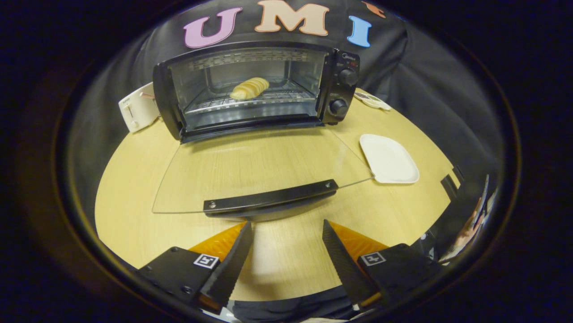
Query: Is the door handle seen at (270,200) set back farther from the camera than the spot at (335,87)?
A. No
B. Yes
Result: A
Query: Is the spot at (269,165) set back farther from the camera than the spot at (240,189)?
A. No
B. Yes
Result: B
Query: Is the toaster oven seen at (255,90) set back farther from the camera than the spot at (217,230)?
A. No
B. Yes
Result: B
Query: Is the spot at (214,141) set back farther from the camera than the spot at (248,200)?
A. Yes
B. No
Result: A
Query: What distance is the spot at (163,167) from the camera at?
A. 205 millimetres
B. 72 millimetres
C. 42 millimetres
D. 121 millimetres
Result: A
